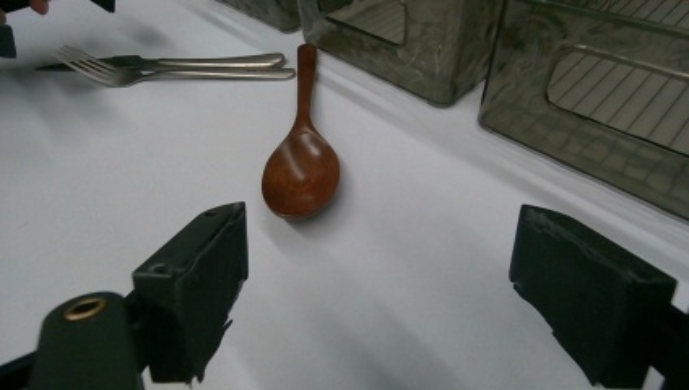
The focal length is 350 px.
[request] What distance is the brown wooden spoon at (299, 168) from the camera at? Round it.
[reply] It's 19 centimetres away.
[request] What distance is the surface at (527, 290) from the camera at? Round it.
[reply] It's 9 centimetres away.
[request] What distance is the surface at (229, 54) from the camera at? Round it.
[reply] It's 30 centimetres away.
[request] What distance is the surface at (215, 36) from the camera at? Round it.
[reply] It's 33 centimetres away.
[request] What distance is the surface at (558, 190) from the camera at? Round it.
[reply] It's 18 centimetres away.
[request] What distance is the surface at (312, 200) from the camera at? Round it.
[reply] It's 17 centimetres away.
